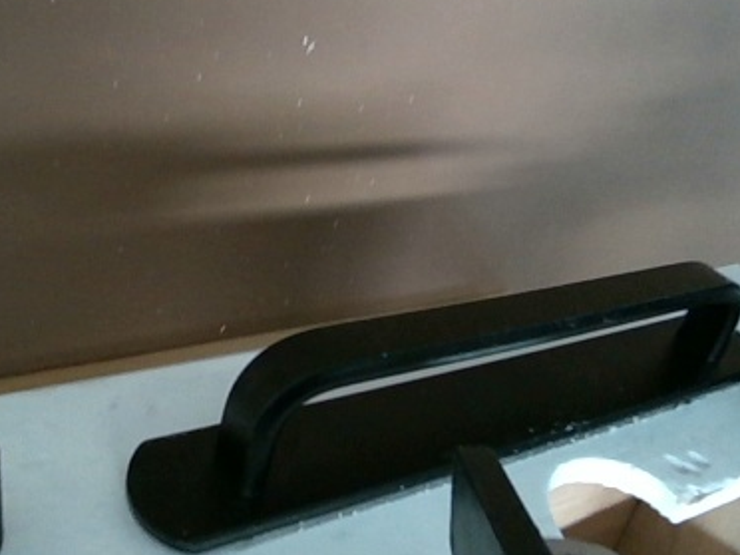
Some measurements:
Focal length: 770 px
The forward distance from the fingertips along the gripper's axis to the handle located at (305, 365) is 41 mm.
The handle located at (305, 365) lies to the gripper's right.
